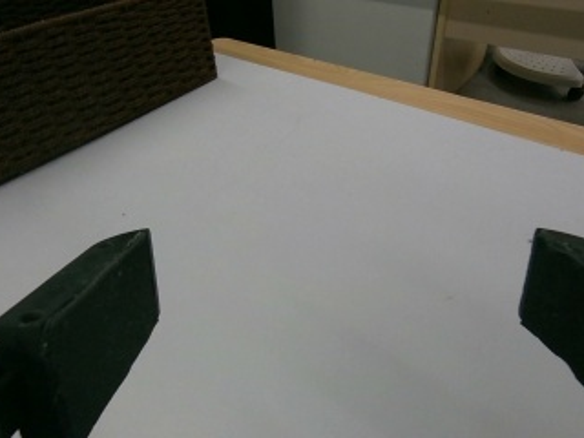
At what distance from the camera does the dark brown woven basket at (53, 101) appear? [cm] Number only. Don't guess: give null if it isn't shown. 40
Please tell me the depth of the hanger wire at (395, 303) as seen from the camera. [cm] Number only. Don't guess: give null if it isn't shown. null
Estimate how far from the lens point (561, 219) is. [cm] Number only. 30
